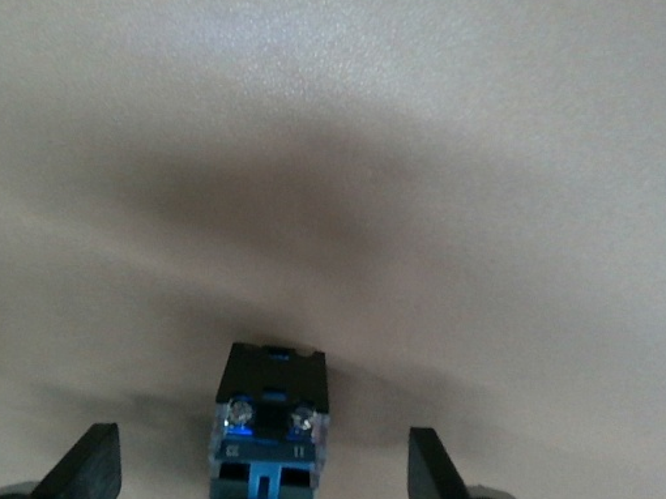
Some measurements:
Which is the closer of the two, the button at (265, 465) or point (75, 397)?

button at (265, 465)

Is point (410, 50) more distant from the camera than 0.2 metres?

no

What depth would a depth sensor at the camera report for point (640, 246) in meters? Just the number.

0.155

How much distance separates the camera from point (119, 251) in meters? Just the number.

0.148

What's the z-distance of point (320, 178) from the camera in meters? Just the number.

0.145

